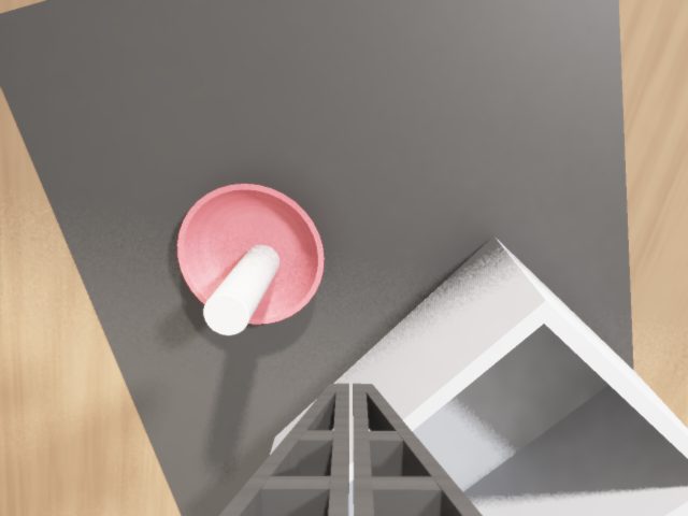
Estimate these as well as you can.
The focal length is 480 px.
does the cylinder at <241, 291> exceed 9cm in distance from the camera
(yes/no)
Yes.
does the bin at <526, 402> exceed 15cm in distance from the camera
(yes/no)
Yes.
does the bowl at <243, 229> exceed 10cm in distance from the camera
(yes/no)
Yes.
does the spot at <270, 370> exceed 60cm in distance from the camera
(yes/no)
No.
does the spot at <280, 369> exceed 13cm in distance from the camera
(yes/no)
Yes.
